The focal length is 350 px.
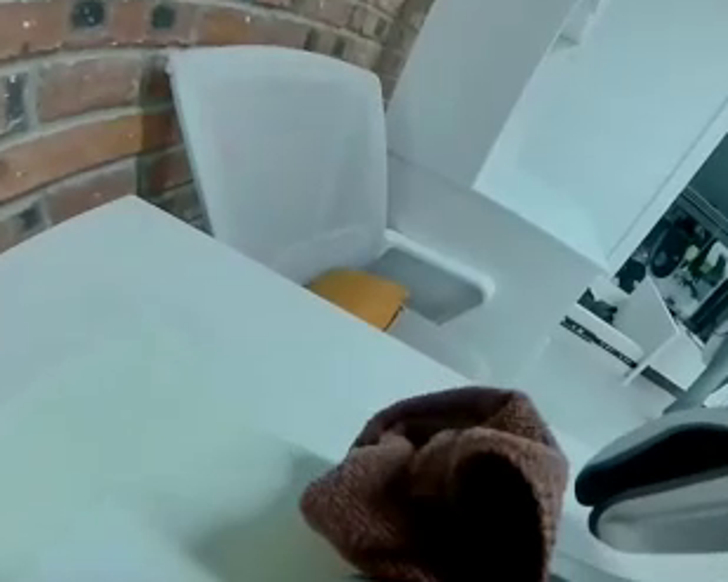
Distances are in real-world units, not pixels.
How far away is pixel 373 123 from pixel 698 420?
710 mm

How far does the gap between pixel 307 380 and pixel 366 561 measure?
0.596ft

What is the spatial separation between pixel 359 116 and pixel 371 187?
0.462 feet

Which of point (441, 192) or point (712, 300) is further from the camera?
point (712, 300)

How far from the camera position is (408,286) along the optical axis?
2.936 ft

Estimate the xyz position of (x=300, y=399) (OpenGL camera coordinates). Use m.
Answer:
(-0.045, -0.071, -0.242)

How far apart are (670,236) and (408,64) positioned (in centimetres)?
230.7

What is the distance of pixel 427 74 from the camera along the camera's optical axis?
28.06 inches

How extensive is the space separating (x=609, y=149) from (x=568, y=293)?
1.343 meters

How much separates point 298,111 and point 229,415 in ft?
1.485

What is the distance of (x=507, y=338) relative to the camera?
864 mm

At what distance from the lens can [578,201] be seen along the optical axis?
5.710 feet

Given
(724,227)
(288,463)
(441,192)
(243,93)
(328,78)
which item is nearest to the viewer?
(288,463)

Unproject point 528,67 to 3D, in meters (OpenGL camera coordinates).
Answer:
(0.279, 0.450, -0.617)

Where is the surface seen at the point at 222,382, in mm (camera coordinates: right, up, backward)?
(-96, -57, -238)

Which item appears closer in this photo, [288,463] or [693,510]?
[693,510]

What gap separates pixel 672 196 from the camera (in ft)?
4.903

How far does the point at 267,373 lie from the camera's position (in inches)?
9.96

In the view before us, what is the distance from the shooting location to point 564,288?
2.479ft

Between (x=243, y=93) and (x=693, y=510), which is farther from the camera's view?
(x=243, y=93)

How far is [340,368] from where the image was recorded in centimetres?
27.1

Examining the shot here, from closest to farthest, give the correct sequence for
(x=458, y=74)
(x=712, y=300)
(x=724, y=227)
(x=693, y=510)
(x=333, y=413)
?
1. (x=693, y=510)
2. (x=333, y=413)
3. (x=458, y=74)
4. (x=724, y=227)
5. (x=712, y=300)

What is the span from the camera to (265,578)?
0.486ft
